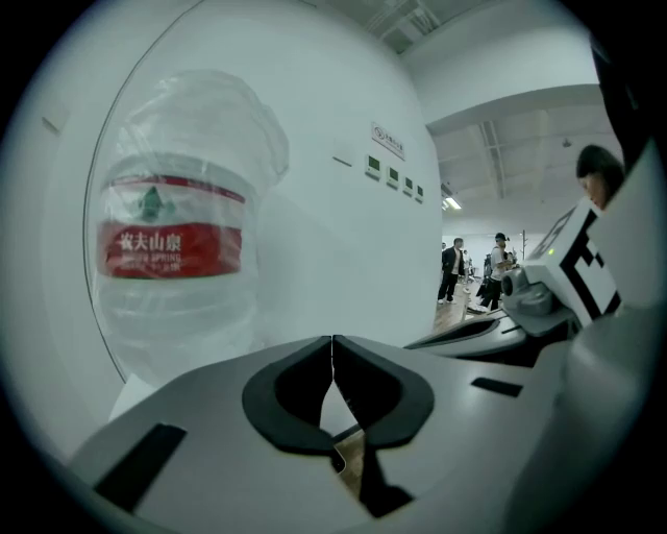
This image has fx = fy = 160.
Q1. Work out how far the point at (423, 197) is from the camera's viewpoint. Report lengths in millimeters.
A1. 783

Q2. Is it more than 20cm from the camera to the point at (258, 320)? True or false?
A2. True

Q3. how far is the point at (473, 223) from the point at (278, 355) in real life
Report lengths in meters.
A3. 5.766

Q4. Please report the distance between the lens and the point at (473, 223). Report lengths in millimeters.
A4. 3750

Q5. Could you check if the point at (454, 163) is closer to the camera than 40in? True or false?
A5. False

